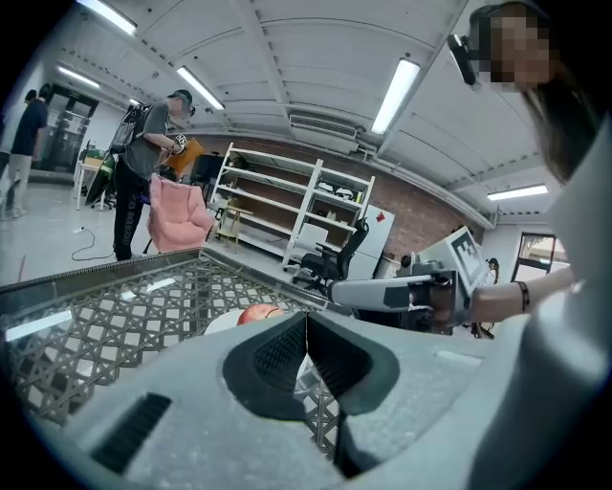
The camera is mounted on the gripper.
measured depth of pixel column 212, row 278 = 34 centimeters.
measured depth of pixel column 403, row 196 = 295 centimeters.
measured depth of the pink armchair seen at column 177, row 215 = 133 centimeters.
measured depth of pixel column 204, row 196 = 325 centimeters.
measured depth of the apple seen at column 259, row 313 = 18 centimeters.
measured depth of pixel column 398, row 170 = 264 centimeters.
